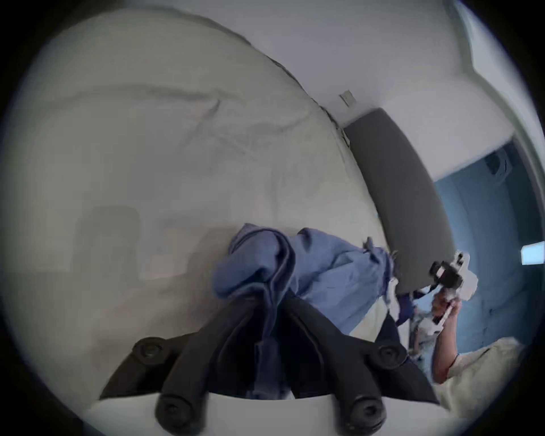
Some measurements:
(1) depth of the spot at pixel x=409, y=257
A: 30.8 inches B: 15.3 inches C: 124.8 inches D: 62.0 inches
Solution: A
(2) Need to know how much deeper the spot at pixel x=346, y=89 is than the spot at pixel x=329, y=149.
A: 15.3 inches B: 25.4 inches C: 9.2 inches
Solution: A
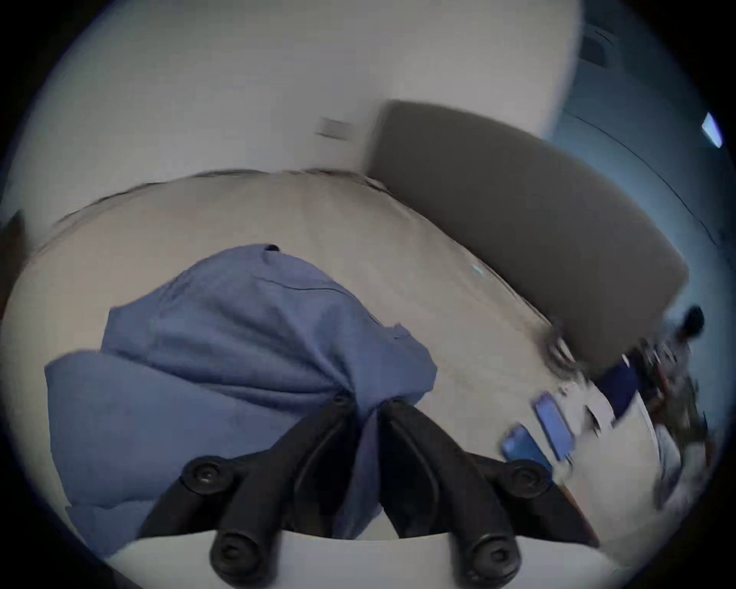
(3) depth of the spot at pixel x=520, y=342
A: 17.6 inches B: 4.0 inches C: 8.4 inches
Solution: A
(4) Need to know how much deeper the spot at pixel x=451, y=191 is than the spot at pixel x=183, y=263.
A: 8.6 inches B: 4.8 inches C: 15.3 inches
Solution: C
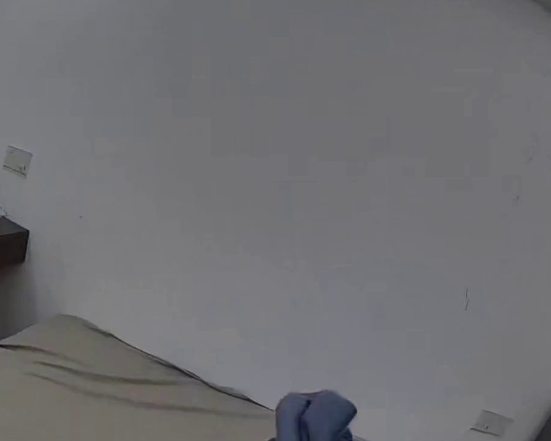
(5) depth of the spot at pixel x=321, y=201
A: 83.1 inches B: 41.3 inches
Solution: B
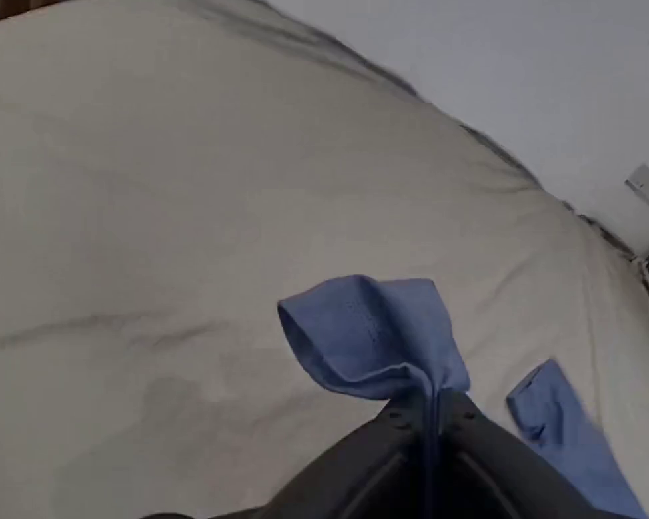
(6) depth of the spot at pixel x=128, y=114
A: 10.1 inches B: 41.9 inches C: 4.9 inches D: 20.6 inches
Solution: D
